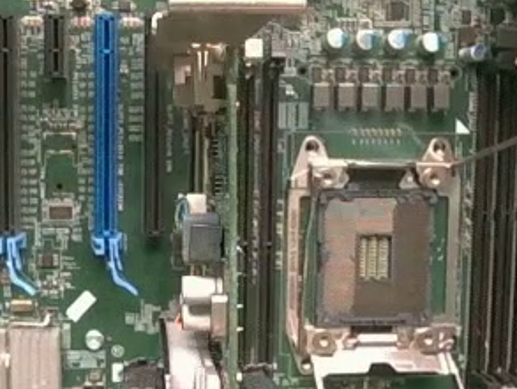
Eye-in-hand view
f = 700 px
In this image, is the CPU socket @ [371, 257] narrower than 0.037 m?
nope
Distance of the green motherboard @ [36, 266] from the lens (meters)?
0.294 m
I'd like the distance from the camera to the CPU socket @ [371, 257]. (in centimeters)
30.0 cm
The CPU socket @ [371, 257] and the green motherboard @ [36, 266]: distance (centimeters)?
14.4 cm
